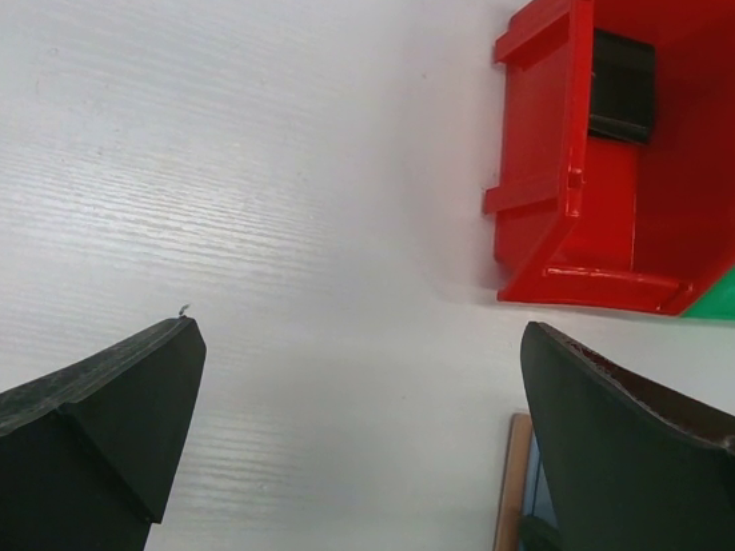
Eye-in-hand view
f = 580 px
Of the spot at pixel [651, 340] and the spot at pixel [18, 7], the shallower in depth is the spot at pixel [18, 7].
The picture puts the spot at pixel [591, 375] at a depth of 10 centimetres.
A straight line from the spot at pixel [18, 7] to the spot at pixel [415, 228] would be 21 centimetres long.
The picture puts the spot at pixel [719, 211] at a depth of 29 centimetres.
The estimated depth of the spot at pixel [395, 418] from the camera is 31 centimetres.
Seen from the camera, the spot at pixel [408, 502] lies at a depth of 31 centimetres.
